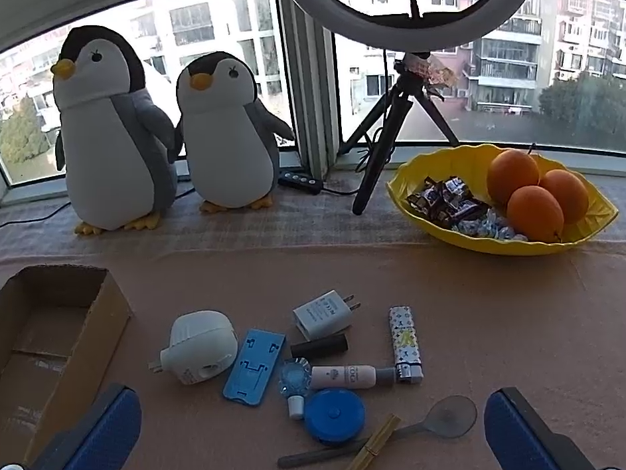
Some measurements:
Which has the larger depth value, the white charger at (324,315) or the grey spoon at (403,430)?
white charger
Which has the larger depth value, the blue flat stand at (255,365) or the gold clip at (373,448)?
blue flat stand
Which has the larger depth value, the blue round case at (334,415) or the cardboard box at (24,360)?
cardboard box
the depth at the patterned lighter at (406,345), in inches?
14.2
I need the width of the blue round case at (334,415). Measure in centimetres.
5.0
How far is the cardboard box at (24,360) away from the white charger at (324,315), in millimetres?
356
